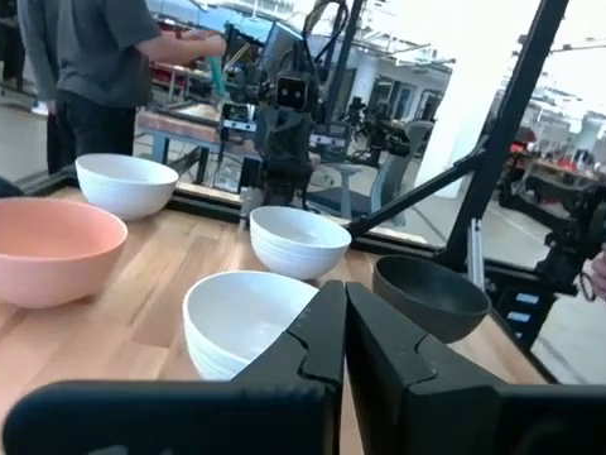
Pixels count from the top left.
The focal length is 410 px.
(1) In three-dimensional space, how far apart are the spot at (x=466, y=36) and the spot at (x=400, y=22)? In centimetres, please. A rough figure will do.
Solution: That's roughly 65 centimetres.
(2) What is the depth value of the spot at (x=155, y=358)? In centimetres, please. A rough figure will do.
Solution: 38 centimetres.
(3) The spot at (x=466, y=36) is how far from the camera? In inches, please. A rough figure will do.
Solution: It's about 155 inches away.
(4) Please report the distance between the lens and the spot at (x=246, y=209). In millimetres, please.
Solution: The camera is 762 millimetres from the spot at (x=246, y=209).
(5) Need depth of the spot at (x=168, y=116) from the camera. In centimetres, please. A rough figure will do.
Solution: Its depth is about 179 centimetres.
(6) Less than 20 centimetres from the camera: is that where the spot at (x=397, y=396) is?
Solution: yes
